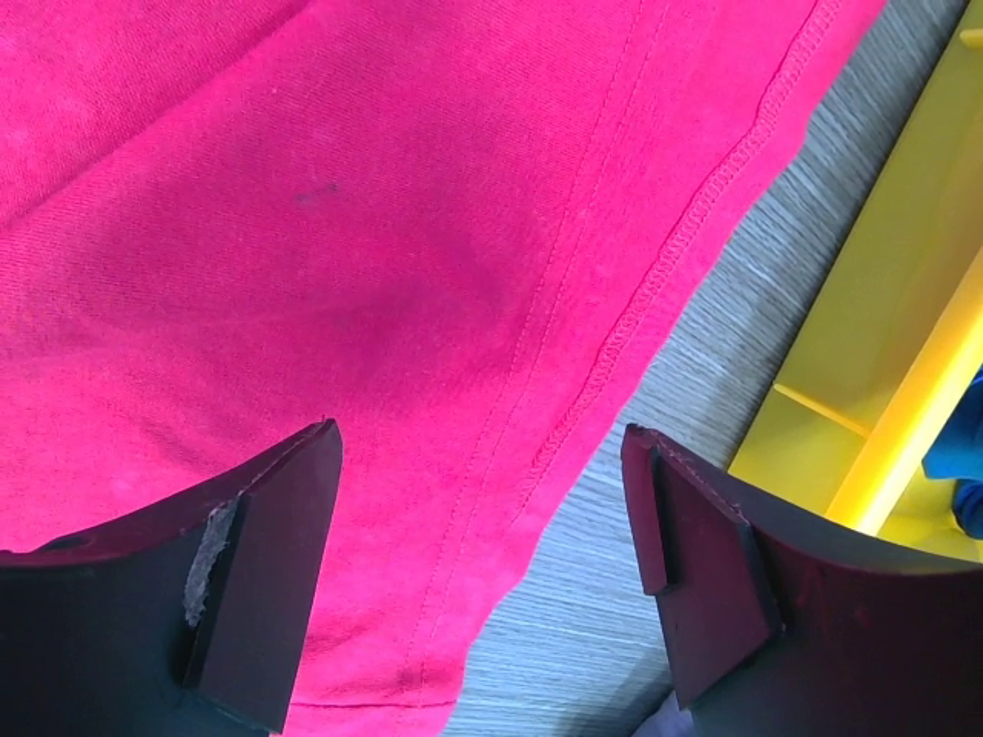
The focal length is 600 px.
[request] What is the depth gap between the gripper fingertips and the shirt at (384, 277), along the approach direction only in cm? Answer in a sentence.
[reply] The forward distance from the fingertips along the gripper's pointing direction to the shirt at (384, 277) is 3.6 cm.
[request] Relative to the hand, does the shirt at (384, 277) fall on the left or right? Answer in a sentence.
[reply] From the hand's current position, the shirt at (384, 277) is to the left.
